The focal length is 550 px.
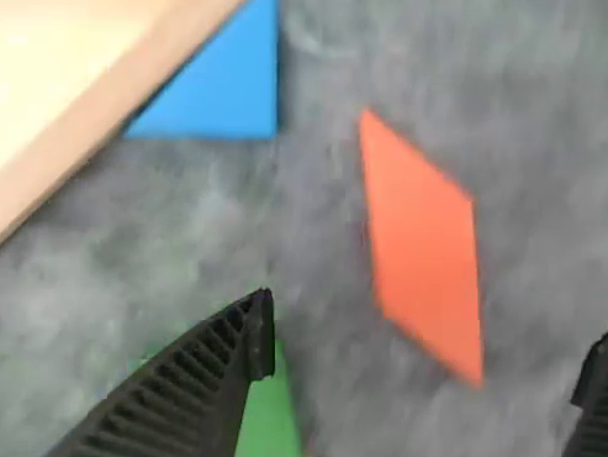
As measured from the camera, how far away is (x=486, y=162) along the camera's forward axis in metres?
0.146

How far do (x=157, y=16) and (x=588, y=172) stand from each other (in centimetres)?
11.7

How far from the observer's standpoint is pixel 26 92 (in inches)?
5.07

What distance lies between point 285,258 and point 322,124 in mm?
36

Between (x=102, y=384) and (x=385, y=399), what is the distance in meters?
0.074

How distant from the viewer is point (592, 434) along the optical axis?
0.285 ft

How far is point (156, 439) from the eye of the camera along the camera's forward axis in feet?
0.277

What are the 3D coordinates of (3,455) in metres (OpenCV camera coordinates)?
(-0.075, 0.057, 0.142)

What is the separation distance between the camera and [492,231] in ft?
0.489

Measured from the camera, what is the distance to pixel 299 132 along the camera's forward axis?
13.9 cm

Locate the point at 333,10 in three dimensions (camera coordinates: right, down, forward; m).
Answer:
(0.007, -0.053, 0.135)

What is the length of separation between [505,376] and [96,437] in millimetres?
113

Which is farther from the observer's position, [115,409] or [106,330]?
[106,330]

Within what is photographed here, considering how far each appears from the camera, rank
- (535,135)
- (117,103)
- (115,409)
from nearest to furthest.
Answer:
(115,409)
(117,103)
(535,135)

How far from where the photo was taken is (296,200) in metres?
0.142

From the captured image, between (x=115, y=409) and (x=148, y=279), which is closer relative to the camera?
(x=115, y=409)

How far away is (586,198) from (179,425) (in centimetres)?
12.1

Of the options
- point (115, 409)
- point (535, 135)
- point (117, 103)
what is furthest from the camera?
point (535, 135)

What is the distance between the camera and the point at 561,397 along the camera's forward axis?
158 mm

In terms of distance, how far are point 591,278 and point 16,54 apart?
157 millimetres

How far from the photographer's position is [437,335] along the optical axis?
0.144 meters

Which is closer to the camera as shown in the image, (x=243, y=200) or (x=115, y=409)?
(x=115, y=409)

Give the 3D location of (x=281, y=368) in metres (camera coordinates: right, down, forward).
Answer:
(-0.006, 0.035, 0.141)
